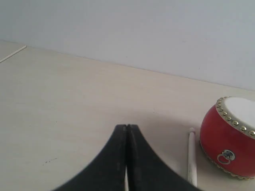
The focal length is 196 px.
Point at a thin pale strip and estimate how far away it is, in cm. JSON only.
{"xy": [12, 54], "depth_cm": 61.4}
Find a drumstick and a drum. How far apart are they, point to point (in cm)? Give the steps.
Drumstick: pixel (192, 159), depth: about 36.8 cm
Drum: pixel (229, 139), depth: about 32.4 cm
Difference across the image: about 6.8 cm
Depth difference = 36.8 - 32.4 = 4.4 cm
Total distance = sqrt(difference across the image^2 + depth difference^2) = sqrt(6.8^2 + 4.4^2) = 8.1 cm
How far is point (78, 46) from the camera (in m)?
0.67
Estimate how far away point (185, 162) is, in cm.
36.2
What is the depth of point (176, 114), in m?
0.49
